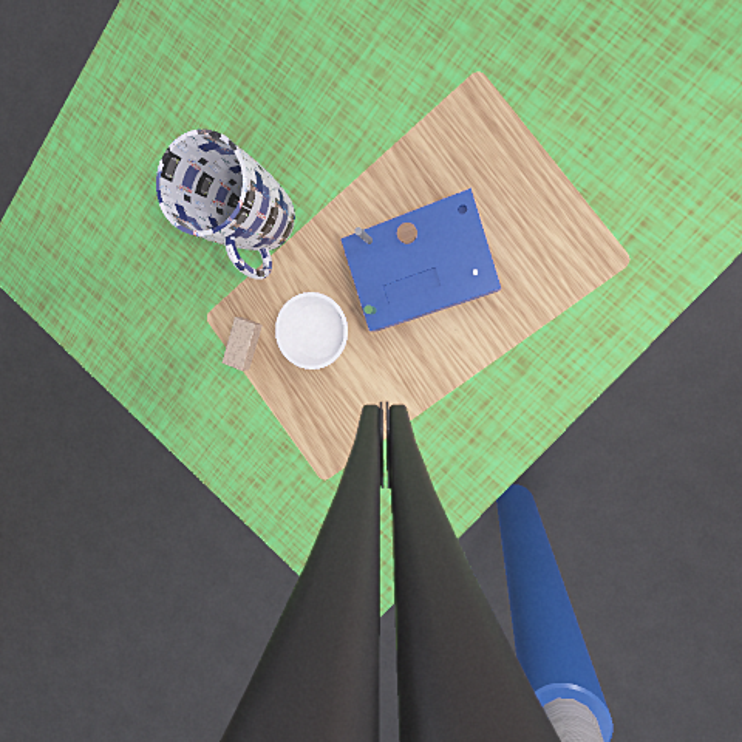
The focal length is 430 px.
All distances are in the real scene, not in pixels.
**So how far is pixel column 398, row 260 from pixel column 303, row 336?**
14.5 cm

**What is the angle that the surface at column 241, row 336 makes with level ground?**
2°

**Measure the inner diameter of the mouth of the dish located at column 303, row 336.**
7.8 cm

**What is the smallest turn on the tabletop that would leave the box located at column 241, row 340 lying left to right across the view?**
71°

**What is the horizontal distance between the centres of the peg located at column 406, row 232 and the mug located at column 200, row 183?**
17.9 cm

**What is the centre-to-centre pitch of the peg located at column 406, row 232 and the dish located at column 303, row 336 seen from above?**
14.8 cm

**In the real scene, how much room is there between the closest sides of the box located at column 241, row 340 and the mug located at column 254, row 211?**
6.2 cm

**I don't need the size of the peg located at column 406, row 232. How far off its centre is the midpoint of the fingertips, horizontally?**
13.3 cm

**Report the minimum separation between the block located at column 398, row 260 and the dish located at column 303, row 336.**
2.3 cm

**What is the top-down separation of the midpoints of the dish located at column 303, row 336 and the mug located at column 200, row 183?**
14.9 cm

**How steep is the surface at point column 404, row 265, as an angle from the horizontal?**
0°

